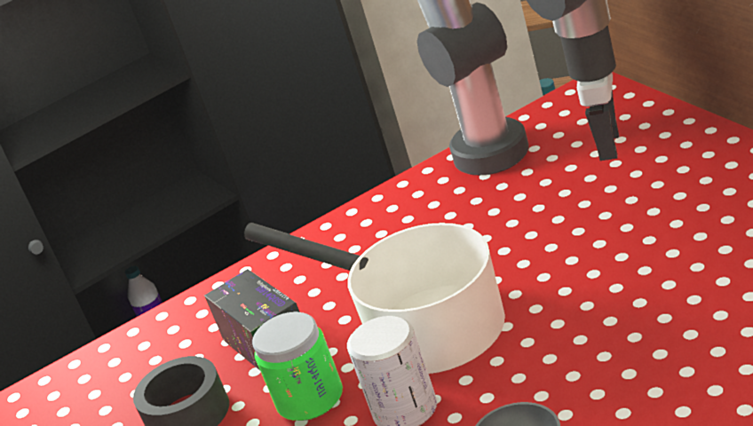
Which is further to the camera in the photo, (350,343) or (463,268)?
(463,268)

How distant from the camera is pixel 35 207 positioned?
271.8 cm

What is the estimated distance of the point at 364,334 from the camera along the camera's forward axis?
1.416 m

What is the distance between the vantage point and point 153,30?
265.7 cm

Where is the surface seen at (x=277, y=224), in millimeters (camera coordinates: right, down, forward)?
(-209, 23, 2755)

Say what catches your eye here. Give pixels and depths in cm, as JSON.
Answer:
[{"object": "pot", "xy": [417, 282], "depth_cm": 163.3}]

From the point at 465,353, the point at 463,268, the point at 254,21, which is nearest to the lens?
the point at 465,353

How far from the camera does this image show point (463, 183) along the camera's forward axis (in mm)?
1838

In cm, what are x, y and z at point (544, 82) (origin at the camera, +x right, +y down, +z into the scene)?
(43.5, -33.9, 338.3)

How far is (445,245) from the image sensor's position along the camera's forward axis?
1.601 meters

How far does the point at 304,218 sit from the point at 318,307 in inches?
40.57

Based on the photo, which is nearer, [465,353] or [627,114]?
[465,353]

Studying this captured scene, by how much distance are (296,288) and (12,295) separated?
99.8 centimetres

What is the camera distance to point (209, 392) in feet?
4.975

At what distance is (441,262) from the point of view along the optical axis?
161.7 centimetres

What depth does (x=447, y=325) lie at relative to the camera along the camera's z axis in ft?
4.826

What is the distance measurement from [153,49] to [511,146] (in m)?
1.138

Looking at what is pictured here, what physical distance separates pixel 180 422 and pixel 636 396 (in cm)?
51.8
